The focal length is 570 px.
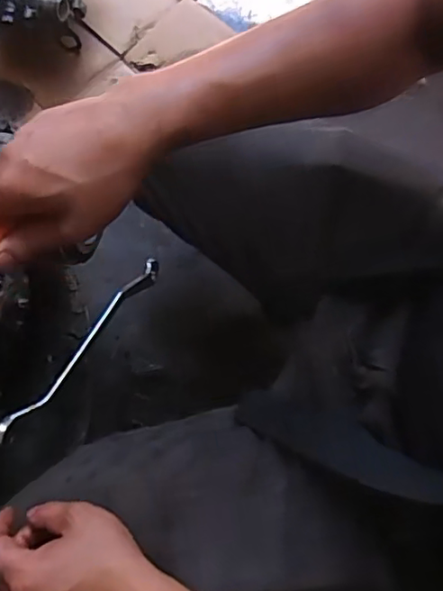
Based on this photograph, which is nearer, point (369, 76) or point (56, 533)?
point (369, 76)

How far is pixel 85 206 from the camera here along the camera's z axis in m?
0.34

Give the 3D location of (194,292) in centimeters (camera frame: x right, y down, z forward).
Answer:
(-3.9, -1.0, 81.4)

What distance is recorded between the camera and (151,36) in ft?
3.02

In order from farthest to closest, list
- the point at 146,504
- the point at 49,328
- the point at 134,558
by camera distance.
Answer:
the point at 49,328, the point at 146,504, the point at 134,558

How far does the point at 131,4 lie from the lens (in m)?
0.93

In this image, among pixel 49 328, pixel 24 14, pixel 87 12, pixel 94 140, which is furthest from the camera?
pixel 87 12

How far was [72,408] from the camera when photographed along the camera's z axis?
69.6 cm

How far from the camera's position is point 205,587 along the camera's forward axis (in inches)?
17.87

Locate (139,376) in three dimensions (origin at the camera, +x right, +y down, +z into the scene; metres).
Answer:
(-0.113, 0.102, 0.798)

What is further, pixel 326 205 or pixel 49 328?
pixel 49 328

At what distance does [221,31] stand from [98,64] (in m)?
0.22

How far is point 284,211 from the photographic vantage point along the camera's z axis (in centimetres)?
51.8

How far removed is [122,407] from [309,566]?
39.0 centimetres

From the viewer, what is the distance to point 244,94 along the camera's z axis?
14.07 inches

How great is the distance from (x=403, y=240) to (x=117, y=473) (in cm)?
31.7

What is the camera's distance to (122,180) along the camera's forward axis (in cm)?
34.2

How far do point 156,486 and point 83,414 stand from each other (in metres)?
0.23

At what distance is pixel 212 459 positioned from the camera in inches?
19.73

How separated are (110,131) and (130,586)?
1.016 feet

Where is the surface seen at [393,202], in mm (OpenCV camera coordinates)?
(152, -86, 503)

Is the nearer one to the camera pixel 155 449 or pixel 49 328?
pixel 155 449

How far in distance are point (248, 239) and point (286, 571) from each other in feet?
0.85
